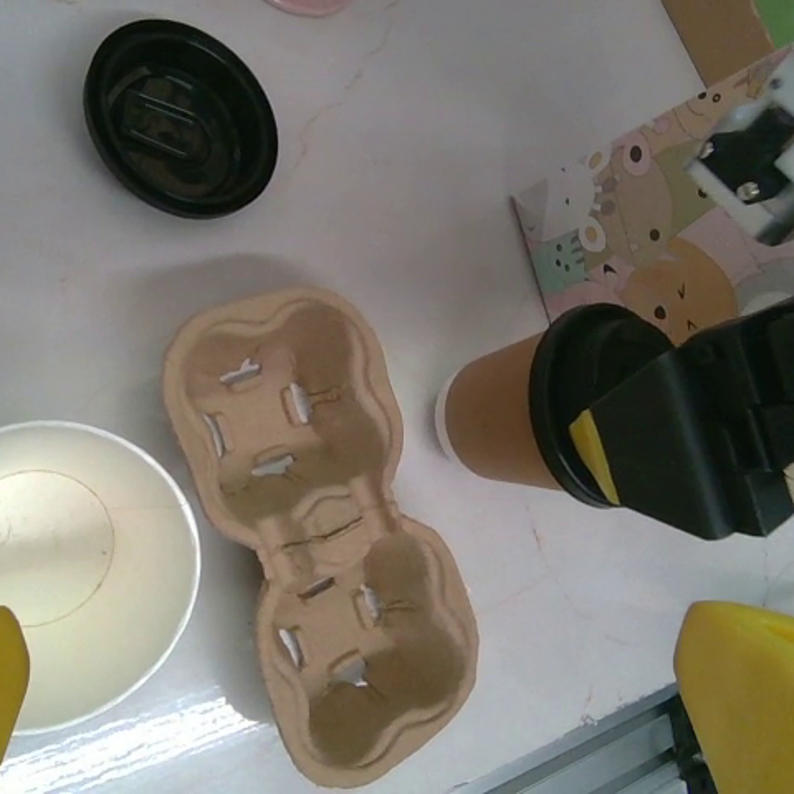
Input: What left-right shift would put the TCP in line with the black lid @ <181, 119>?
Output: 3.1 in left
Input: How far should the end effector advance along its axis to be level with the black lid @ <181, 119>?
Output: 10.3 in
